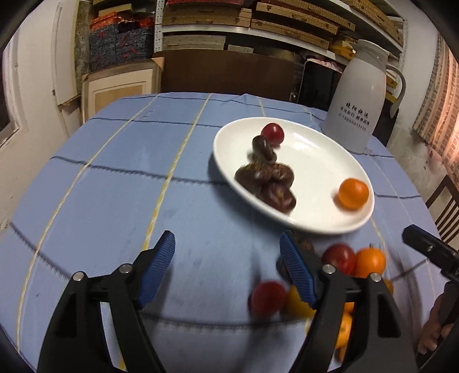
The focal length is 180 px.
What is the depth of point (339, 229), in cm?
14.6
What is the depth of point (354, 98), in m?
0.28
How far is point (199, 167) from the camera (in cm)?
24.6
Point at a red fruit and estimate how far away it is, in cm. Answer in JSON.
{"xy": [272, 133], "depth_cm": 27.4}
